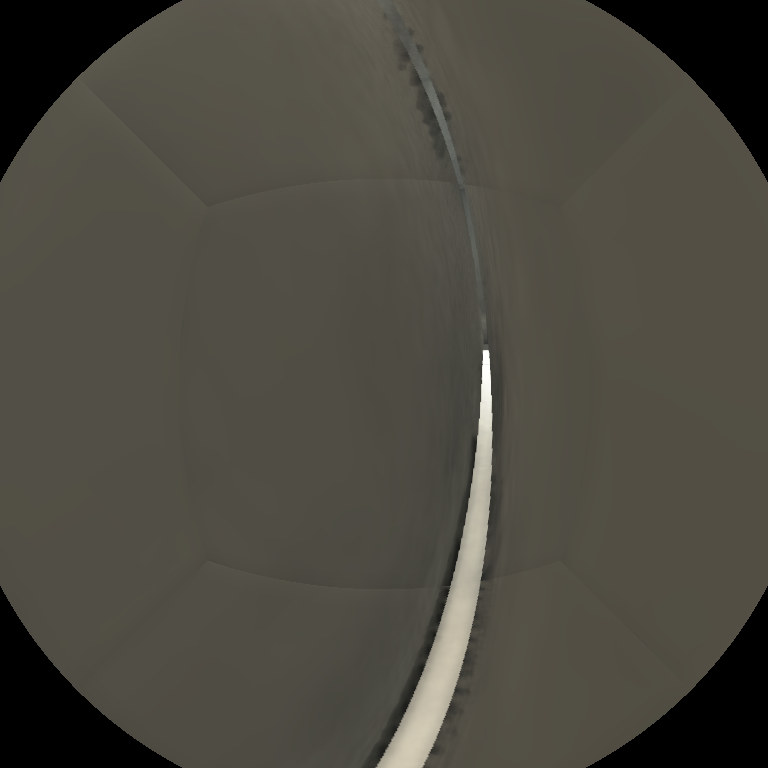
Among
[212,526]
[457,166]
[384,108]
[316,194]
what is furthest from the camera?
[457,166]

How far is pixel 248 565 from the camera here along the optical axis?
0.089 meters

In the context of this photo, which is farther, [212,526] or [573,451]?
[212,526]

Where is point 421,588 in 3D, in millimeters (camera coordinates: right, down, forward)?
(70, 379, 378)

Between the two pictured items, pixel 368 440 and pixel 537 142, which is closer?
pixel 537 142

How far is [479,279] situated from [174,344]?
681.1 cm

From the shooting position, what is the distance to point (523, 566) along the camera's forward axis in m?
0.098

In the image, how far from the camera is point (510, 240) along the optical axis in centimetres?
14.3

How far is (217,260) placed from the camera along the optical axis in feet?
0.277

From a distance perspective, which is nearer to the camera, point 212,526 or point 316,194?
point 212,526

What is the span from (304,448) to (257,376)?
50 mm

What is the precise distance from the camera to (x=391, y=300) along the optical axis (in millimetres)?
269

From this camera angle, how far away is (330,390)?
0.163m

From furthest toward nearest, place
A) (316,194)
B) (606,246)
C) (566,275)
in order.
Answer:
1. (316,194)
2. (566,275)
3. (606,246)

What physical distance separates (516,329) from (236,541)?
0.737 feet

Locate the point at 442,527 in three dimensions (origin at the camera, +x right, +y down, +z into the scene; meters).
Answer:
(0.138, 0.338, 0.542)

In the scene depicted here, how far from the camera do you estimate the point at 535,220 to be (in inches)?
2.82

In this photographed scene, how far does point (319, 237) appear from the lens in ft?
0.493

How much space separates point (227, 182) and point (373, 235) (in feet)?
0.561

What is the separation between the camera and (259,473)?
106mm

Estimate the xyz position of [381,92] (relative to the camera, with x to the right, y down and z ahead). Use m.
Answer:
(-0.005, -0.560, 0.274)

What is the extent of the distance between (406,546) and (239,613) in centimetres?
26.3

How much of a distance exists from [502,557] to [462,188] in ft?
24.460
